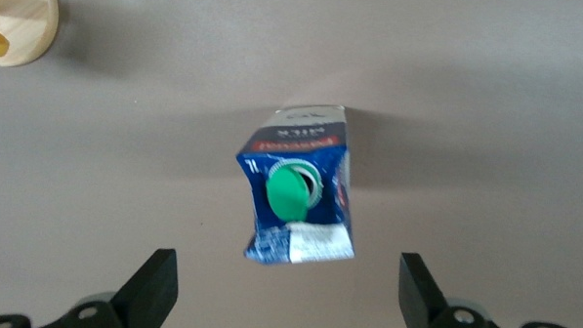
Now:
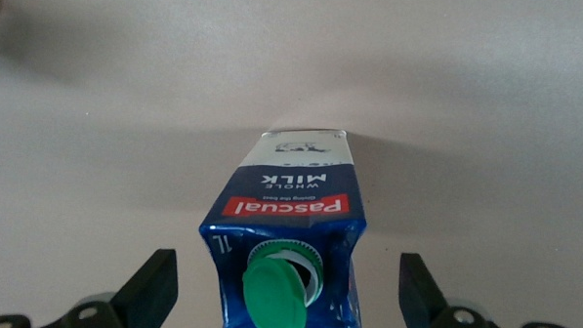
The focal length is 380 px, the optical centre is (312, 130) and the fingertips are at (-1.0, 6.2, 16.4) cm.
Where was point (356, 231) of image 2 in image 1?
[342, 155]
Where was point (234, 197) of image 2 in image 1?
[258, 141]
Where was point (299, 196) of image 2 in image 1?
[303, 139]
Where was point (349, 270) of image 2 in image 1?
[339, 183]
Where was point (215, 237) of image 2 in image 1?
[247, 162]
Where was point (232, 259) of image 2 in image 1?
[259, 176]
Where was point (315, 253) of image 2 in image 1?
[315, 170]
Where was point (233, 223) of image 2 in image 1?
[259, 152]
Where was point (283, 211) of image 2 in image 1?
[292, 147]
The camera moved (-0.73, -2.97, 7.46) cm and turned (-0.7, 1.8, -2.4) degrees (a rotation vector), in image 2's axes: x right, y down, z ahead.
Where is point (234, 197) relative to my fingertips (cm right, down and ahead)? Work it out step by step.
Match in image 1: (258, 141)
Lens distortion: small
Corrected for the turn = (258, 141) rotated by (0.7, -1.8, 2.4) degrees = (245, 134)
Disparity in y = 134 - 197 = -63 px
Pixels from centre = 134 - 130 = 4 px
Depth = (focal length * move down - pixels from centre * move ahead) / disparity = (380 * (-2.97) - 4 * 7.46) / (-63) = (-1128.6 - 29.84) / (-63) = -1158.44 / (-63) = 18.4 cm
Right of the camera = (x - centre x) * depth / focal length = (234 - 312) * 18.4 / 380 = -3.8 cm
Down from the camera = (y - centre y) * depth / focal length = (197 - 130) * 18.4 / 380 = 3.2 cm
From the fingertips = (right, down, depth) - fingertips = (-3.8, 3.2, 18.4) - (-1.0, 6.2, 16.4) = (-2.8, -3.0, 2.0) cm
Between the fingers? no
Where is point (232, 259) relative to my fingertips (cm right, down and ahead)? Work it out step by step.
Match in image 1: (259, 176)
Lens distortion: small
Corrected for the turn = (259, 176) rotated by (0.7, -1.8, 2.4) degrees = (245, 169)
Disparity in y = 169 - 259 = -90 px
Pixels from centre = 169 - 130 = 39 px
Depth = (focal length * move down - pixels from centre * move ahead) / disparity = (380 * (-2.97) - 39 * 7.46) / (-90) = (-1128.6 - 290.94) / (-90) = -1419.54 / (-90) = 15.8 cm
Right of the camera = (x - centre x) * depth / focal length = (232 - 312) * 15.8 / 380 = -3.3 cm
Down from the camera = (y - centre y) * depth / focal length = (259 - 130) * 15.8 / 380 = 5.4 cm
From the fingertips = (right, down, depth) - fingertips = (-3.3, 5.4, 15.8) - (-1.0, 6.2, 16.4) = (-2.3, -0.8, -0.6) cm
Between the fingers? maybe
